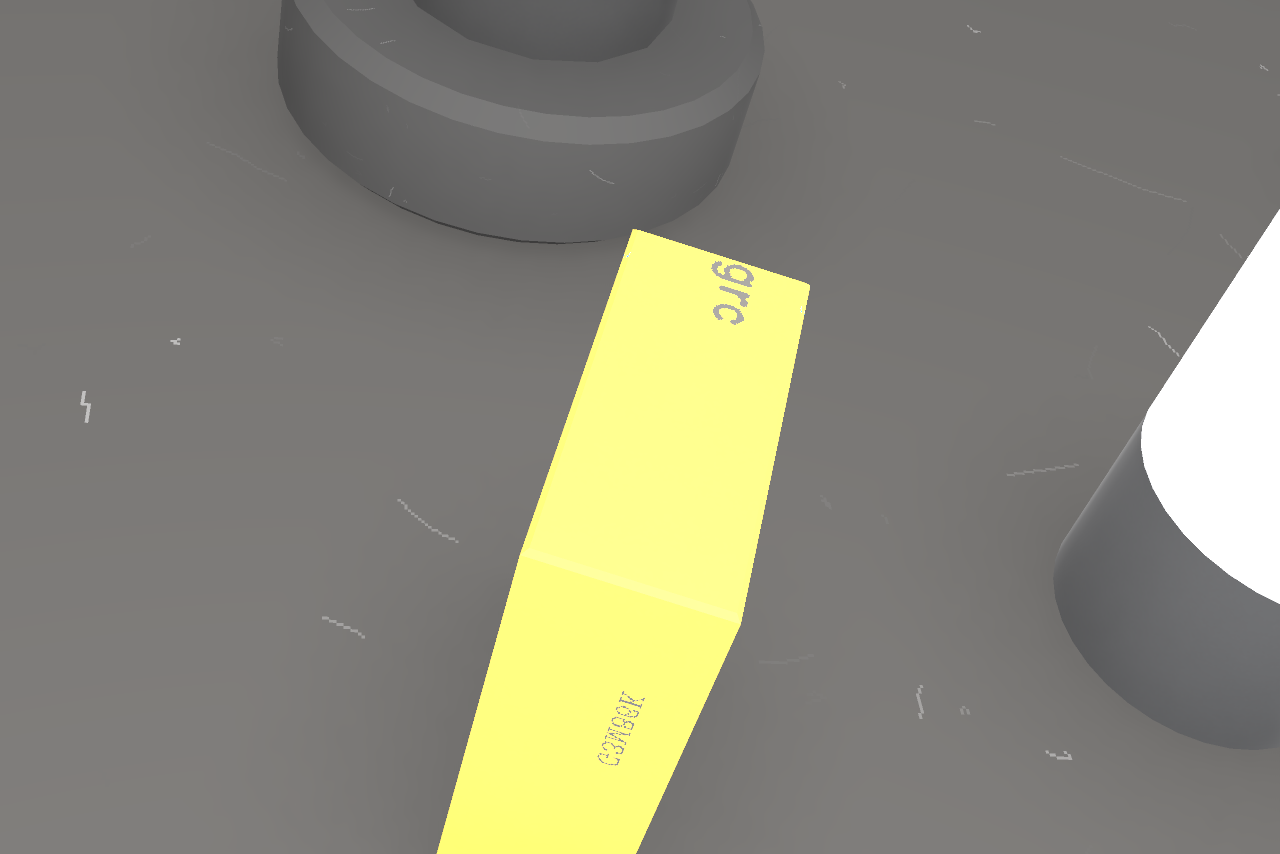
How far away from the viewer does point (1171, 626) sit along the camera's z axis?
29.2 cm

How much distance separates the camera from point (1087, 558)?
310 mm

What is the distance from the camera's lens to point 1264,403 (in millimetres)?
262

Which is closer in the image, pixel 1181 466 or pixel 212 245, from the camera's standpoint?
pixel 1181 466

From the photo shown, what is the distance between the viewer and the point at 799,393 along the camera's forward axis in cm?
34.5

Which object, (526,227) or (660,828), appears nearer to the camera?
(660,828)

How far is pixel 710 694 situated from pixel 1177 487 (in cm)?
8.9

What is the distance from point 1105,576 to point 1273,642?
0.033 m

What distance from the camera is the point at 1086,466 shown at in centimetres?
35.0

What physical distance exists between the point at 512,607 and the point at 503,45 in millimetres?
181

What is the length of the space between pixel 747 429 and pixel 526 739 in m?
0.051

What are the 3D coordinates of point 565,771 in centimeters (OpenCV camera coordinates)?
(-1.0, 4.7, 21.8)

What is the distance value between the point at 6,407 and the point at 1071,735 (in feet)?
0.669

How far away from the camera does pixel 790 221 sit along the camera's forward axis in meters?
0.385

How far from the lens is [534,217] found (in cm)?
34.8

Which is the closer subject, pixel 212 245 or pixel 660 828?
pixel 660 828

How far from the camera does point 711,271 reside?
0.232 meters

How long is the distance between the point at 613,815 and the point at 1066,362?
194 mm

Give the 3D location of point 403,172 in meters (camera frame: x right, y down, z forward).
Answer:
(-0.050, -0.054, 0.344)

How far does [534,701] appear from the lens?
0.684ft

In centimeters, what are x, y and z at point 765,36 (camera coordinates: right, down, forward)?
(3.4, -10.6, 44.0)
